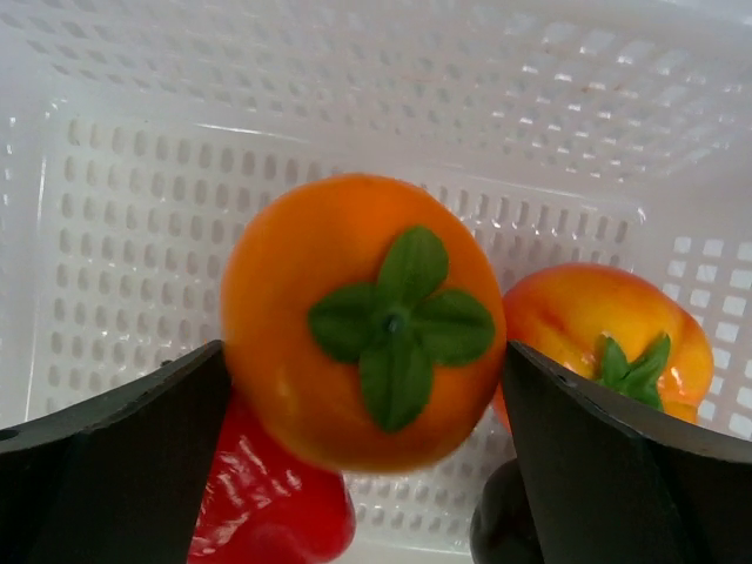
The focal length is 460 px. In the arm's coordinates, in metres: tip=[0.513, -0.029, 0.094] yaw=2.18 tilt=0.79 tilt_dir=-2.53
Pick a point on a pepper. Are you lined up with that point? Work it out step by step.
Pepper: at (273, 510)
Where the gripper would land if it went straight down: (364, 348)
Error right in the image ≈ -0.029 m
Error up in the image ≈ -0.052 m
Image right, in the arm's axes = (cos(yaw), sin(yaw)) = (cos(2.18), sin(2.18)) = (-0.572, 0.820)
Image up, in the arm's axes = (-sin(yaw), cos(yaw)) = (-0.820, -0.572)
Move = error right * image right + error up * image up = -0.029 * (-0.572, 0.820) + (-0.052) * (-0.820, -0.572) = (0.059, 0.006) m
New position = tip + move = (0.513, -0.029) + (0.059, 0.006) = (0.572, -0.023) m
Distance to move = sqrt(0.059^2 + 0.006^2) = 0.059 m
Lined up (within 0.02 m)? 0.059 >= 0.02, so no
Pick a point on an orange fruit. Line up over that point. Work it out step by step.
Orange fruit: at (322, 240)
Where the gripper would land if it went straight down: (364, 348)
Error right in the image ≈ -0.010 m
Error up in the image ≈ 0.033 m
Image right, in the arm's axes = (cos(yaw), sin(yaw)) = (cos(2.18), sin(2.18)) = (-0.572, 0.820)
Image up, in the arm's axes = (-sin(yaw), cos(yaw)) = (-0.820, -0.572)
Move = error right * image right + error up * image up = -0.010 * (-0.572, 0.820) + 0.033 * (-0.820, -0.572) = (-0.021, -0.027) m
New position = tip + move = (0.513, -0.029) + (-0.021, -0.027) = (0.492, -0.056) m
Distance to move = sqrt((-0.021)^2 + (-0.027)^2) = 0.034 m
Already lined up (within 0.02 m)? 0.034 >= 0.02, so no
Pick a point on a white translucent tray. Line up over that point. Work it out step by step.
White translucent tray: at (581, 129)
Where the gripper would land if it went straight down: (364, 348)
Error right in the image ≈ 0.078 m
Error up in the image ≈ 0.075 m
Image right, in the arm's axes = (cos(yaw), sin(yaw)) = (cos(2.18), sin(2.18)) = (-0.572, 0.820)
Image up, in the arm's axes = (-sin(yaw), cos(yaw)) = (-0.820, -0.572)
Move = error right * image right + error up * image up = 0.078 * (-0.572, 0.820) + 0.075 * (-0.820, -0.572) = (-0.106, 0.021) m
New position = tip + move = (0.513, -0.029) + (-0.106, 0.021) = (0.407, -0.008) m
Distance to move = sqrt((-0.106)^2 + 0.021^2) = 0.108 m
Already lined up (within 0.02 m)? 0.108 >= 0.02, so no
